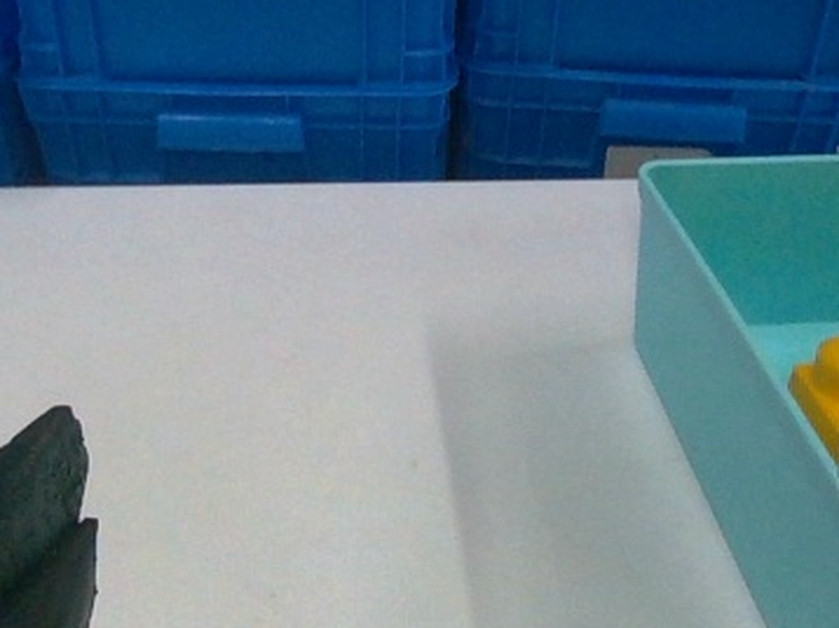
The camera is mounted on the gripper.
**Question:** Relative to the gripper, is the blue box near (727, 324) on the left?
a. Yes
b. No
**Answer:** b

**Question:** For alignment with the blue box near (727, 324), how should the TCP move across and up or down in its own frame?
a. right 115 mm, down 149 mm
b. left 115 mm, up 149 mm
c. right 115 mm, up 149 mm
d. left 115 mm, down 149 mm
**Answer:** a

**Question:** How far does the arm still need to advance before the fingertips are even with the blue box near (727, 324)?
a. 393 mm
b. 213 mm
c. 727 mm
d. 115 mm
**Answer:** b

